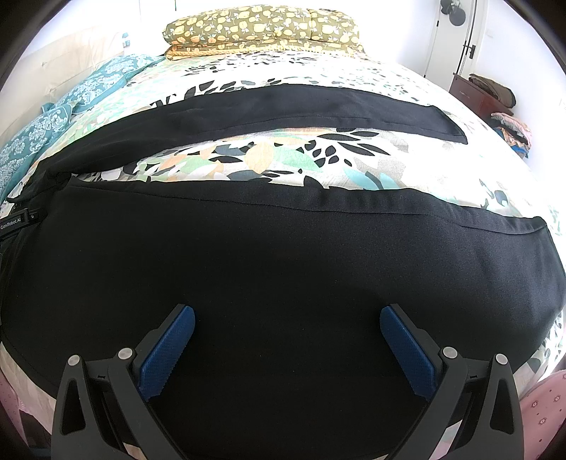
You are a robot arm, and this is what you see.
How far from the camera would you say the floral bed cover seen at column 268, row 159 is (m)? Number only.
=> 0.181
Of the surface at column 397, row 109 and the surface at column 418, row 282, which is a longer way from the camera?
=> surface at column 397, row 109
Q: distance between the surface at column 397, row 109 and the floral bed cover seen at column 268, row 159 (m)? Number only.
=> 0.274
